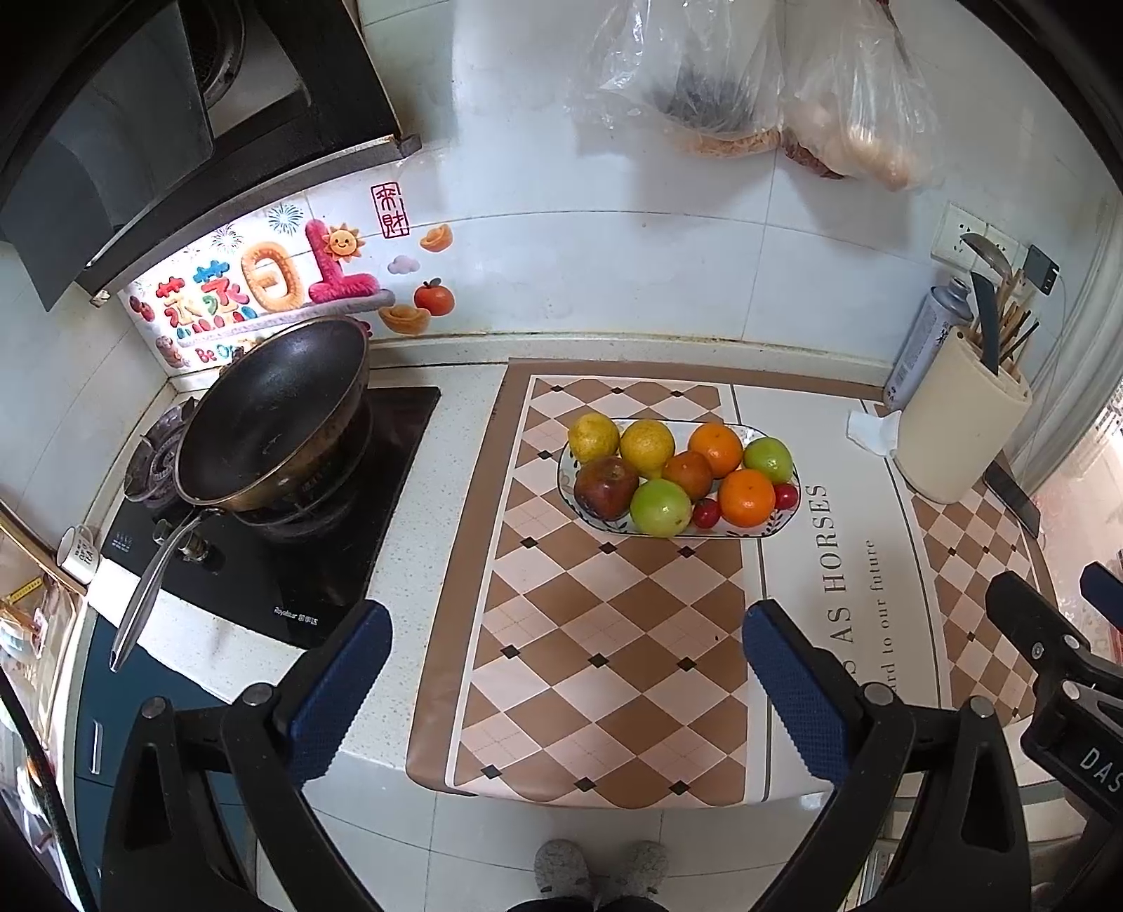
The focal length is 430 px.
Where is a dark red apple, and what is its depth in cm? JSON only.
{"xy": [606, 483], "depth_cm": 41.7}
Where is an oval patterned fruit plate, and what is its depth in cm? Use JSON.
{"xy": [715, 533], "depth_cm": 42.7}
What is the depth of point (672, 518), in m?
0.383
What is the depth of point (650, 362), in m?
0.612
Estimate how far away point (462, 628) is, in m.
0.400
